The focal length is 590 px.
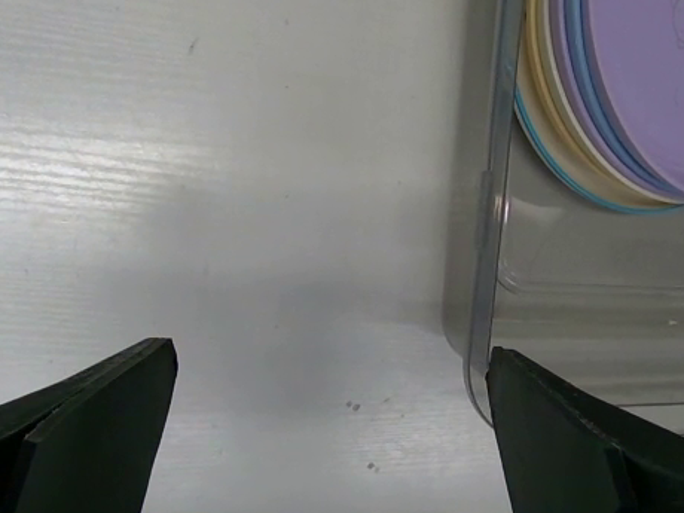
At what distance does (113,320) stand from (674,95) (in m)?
0.320

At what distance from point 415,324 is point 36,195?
212mm

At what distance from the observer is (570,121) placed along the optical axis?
304 mm

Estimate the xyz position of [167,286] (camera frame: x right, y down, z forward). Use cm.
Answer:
(-9.0, 1.6, 30.2)

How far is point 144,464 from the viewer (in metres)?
0.130

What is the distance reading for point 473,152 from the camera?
1.135 feet

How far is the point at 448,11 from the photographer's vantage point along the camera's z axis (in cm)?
33.4

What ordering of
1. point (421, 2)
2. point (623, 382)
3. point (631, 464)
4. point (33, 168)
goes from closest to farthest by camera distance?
point (631, 464), point (33, 168), point (421, 2), point (623, 382)

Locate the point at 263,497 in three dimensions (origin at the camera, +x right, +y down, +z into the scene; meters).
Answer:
(-0.045, 0.138, 0.328)

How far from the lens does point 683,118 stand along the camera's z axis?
12.60 inches

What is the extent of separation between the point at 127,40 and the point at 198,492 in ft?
0.780

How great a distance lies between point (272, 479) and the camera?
328mm

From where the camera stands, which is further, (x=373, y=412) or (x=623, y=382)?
(x=623, y=382)

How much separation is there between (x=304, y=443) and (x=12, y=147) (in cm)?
21.4

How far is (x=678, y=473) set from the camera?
6.6cm

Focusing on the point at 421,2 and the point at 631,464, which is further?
the point at 421,2

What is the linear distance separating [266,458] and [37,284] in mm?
152

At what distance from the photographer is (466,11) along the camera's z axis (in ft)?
1.106

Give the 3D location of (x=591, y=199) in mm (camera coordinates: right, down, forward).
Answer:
(149, -34, 349)

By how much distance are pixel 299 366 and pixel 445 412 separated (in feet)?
0.326

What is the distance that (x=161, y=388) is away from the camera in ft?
0.465

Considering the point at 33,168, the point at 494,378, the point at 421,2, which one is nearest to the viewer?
the point at 494,378

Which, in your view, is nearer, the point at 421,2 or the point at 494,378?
the point at 494,378
